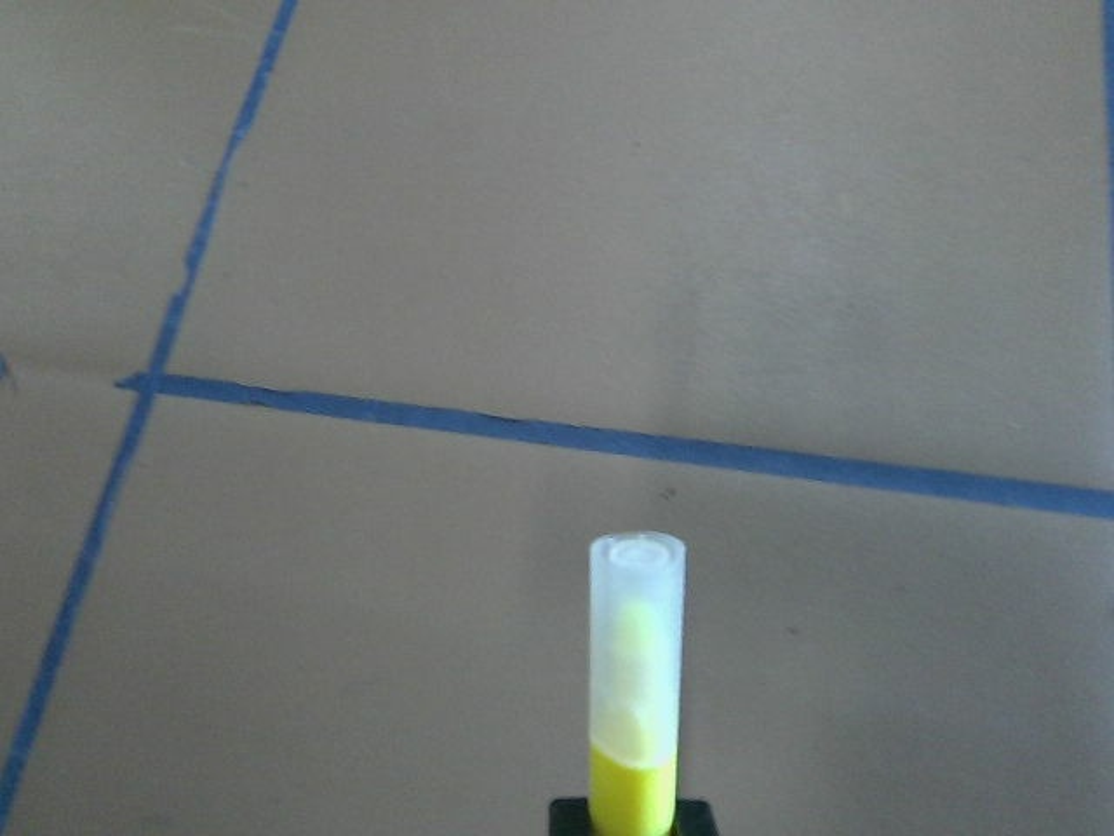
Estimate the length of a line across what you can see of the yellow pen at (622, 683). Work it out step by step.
True size ≈ 1.5 cm
Edge pixels: (591, 683), (680, 684)
Size in the image = √((680 − 591)² + (684 − 683)²) = 89 px
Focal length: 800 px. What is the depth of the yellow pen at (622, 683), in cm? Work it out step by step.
Distance from the camera = focal length × true size / size in the image = 800 × 1.5 / 89 = 13.5 cm
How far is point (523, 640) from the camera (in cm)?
30.0
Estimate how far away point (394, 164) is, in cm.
38.8
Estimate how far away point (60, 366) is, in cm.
38.4
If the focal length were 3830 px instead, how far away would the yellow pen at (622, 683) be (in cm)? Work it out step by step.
Distance from the camera = focal length × true size / size in the image = 3830 × 1.5 / 89 = 64.6 cm
